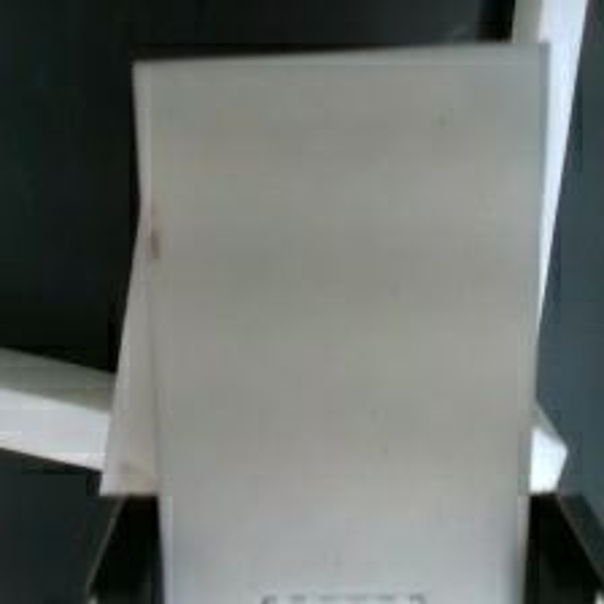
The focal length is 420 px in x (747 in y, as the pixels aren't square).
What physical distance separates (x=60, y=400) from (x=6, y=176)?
0.08 m

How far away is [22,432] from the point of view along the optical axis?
221 millimetres

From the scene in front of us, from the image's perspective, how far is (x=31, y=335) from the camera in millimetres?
251

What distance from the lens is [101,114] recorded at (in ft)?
0.77

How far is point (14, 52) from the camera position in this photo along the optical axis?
0.753 feet

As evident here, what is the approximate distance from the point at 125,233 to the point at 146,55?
0.06m

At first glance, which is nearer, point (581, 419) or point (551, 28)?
point (551, 28)

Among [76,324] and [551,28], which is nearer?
[551,28]

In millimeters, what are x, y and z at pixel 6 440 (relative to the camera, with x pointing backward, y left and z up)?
(-222, 156, -42)

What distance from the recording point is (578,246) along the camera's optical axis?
24.3 centimetres

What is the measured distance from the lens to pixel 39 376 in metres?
0.23

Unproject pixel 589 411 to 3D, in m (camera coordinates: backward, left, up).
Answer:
(-0.257, -0.170, -0.039)

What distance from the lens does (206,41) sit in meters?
0.23

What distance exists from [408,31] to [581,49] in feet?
0.30

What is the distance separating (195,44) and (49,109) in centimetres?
8.3

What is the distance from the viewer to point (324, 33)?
228mm

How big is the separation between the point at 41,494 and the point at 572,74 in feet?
1.05

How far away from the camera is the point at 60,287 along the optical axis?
0.810 ft

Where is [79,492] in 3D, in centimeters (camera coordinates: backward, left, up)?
(-26.3, 13.9, -6.7)
